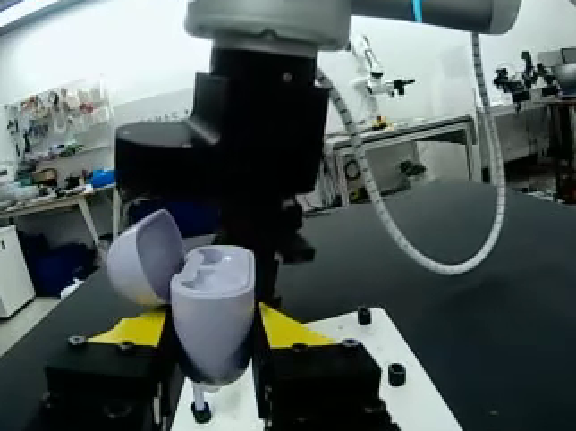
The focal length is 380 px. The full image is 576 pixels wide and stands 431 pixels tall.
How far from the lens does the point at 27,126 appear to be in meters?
2.841

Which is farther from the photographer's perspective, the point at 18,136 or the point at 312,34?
the point at 18,136

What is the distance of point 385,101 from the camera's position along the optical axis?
2830 mm

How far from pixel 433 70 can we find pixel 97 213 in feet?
9.955

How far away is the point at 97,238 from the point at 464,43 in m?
3.418

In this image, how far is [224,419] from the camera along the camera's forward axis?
207 mm

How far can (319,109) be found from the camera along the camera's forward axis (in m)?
0.201

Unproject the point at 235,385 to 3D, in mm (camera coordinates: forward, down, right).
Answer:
(240, 118, -32)

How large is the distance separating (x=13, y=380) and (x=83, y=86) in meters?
3.220

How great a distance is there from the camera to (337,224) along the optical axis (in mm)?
589

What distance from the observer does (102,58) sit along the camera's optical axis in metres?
2.809

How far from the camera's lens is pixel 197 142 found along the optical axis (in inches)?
7.11

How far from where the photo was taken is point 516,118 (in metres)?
3.052

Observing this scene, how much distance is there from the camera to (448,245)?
16.32 inches

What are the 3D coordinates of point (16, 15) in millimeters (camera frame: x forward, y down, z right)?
(2315, -1720, -2322)

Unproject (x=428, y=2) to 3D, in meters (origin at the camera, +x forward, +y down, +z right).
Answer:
(0.199, -0.128, 0.095)

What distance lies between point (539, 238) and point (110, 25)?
346.3cm

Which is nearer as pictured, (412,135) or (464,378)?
(464,378)

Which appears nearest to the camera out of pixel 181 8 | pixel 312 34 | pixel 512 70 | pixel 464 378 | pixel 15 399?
pixel 312 34

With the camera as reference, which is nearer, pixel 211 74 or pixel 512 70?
pixel 211 74

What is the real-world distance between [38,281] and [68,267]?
12.47 inches

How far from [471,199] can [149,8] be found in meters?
3.189

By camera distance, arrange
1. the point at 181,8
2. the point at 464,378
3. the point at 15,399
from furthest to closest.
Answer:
the point at 181,8, the point at 15,399, the point at 464,378
